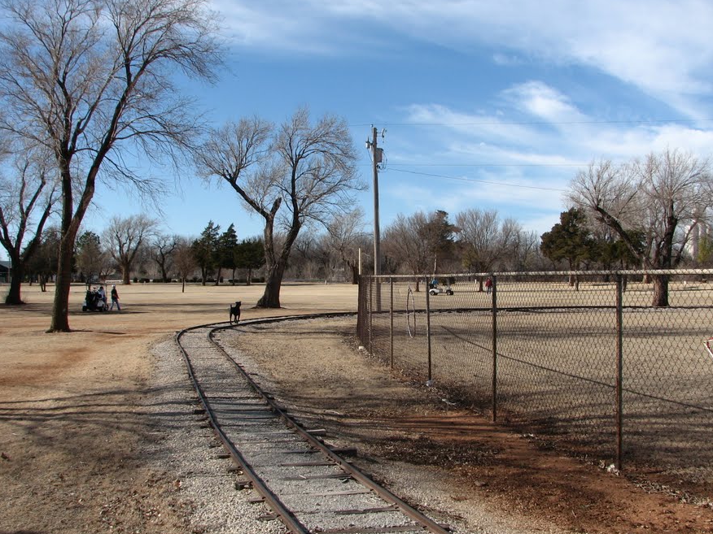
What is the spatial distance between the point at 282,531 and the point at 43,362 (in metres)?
13.1

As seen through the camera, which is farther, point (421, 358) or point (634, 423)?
point (421, 358)

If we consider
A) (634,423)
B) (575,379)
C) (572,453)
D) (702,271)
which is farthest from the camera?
(575,379)

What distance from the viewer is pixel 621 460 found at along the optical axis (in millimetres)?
6620

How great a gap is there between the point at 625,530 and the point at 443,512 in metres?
1.37

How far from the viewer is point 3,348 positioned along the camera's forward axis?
19.6 meters

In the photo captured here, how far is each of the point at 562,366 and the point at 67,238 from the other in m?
17.5

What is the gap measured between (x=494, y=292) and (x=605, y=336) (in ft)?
40.8

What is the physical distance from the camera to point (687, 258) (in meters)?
73.3

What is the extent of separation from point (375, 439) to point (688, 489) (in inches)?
139

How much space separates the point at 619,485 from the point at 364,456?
262cm

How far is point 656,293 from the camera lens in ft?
108

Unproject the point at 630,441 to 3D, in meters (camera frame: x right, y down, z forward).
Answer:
(3.20, 2.05, 7.82)

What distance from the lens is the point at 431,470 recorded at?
22.5 feet

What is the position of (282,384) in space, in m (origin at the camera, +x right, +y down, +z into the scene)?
(-1.39, 2.20, 12.75)

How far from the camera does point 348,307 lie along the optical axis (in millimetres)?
45511

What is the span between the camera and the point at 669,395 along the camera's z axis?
10.4 meters

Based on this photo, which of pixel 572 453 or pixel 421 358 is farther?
pixel 421 358

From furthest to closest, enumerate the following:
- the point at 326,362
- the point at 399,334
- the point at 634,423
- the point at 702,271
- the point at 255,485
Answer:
the point at 399,334, the point at 326,362, the point at 634,423, the point at 255,485, the point at 702,271

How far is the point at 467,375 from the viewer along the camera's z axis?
13.3 m

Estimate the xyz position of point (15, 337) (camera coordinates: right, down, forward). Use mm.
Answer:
(-11457, 2393, 23180)

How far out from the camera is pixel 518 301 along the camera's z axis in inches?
549

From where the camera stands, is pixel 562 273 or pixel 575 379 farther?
pixel 575 379
